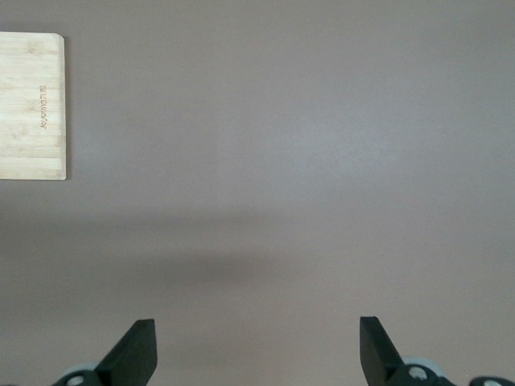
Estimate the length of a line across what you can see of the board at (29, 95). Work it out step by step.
Actual size ≈ 23.7 cm
Edge pixels: (29, 33), (29, 179)
Size in the image = 179 − 33 = 146 px
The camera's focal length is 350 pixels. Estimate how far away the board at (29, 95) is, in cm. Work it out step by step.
Distance = focal length × actual size ÷ size in the image = 350 × 23.7 ÷ 146 = 56.8 cm
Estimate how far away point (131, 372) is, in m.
0.125
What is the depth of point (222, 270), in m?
0.596
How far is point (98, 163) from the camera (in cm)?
58.4
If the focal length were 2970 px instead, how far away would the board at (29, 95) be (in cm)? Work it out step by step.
Distance = focal length × actual size ÷ size in the image = 2970 × 23.7 ÷ 146 = 482.1 cm
